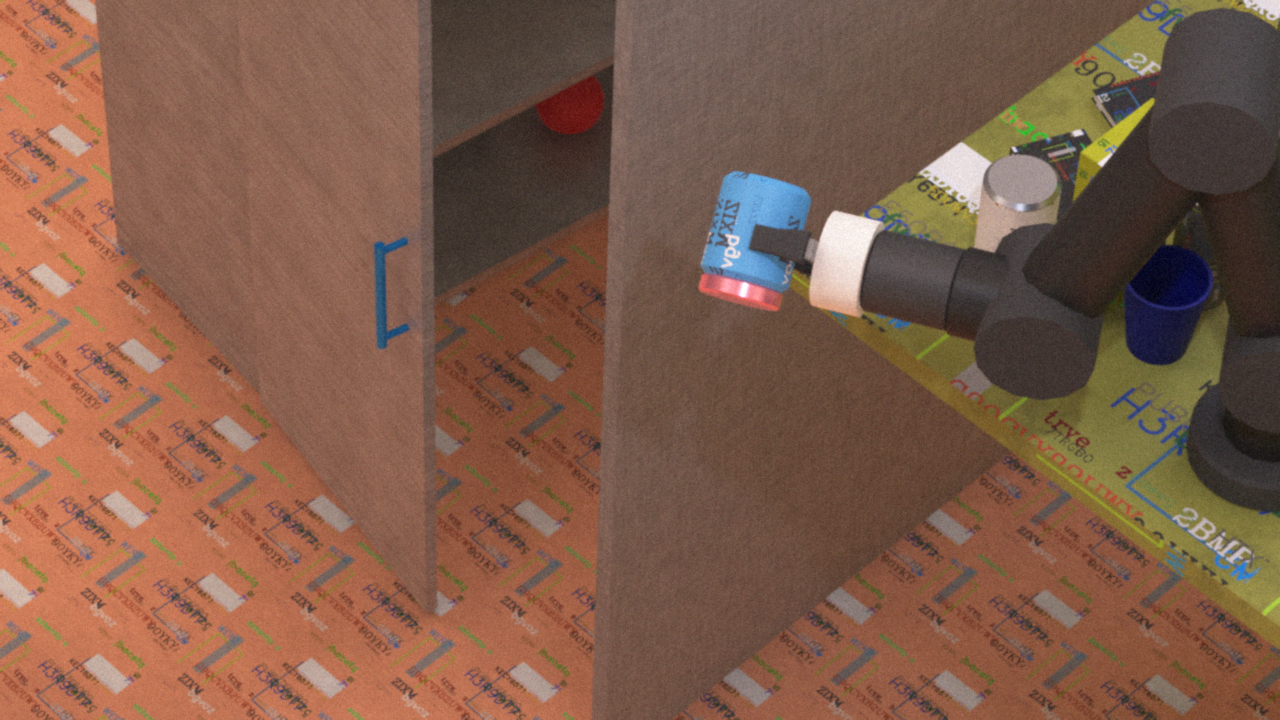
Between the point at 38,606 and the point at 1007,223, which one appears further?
the point at 38,606

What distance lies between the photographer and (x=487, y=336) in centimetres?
478.7

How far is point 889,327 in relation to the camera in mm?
3570

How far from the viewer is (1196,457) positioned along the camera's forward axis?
3.46 m

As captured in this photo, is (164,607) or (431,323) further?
(164,607)

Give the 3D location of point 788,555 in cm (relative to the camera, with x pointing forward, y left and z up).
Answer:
(441.6, -15.6, -20.6)

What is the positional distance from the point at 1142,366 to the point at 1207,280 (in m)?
0.10

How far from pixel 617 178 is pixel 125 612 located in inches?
40.79

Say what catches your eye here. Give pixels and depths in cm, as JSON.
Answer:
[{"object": "cup", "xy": [1166, 304], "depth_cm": 356.8}]

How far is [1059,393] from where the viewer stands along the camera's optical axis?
3.36 m

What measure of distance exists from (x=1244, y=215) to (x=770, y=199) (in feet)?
1.29

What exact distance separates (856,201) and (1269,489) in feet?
2.50

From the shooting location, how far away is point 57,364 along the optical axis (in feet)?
15.55

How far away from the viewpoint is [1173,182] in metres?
3.22

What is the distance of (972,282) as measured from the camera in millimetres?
3350

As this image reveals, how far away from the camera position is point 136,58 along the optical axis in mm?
4559

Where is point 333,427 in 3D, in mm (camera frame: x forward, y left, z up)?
(4530, 331, -73)

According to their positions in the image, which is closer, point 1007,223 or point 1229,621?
point 1007,223
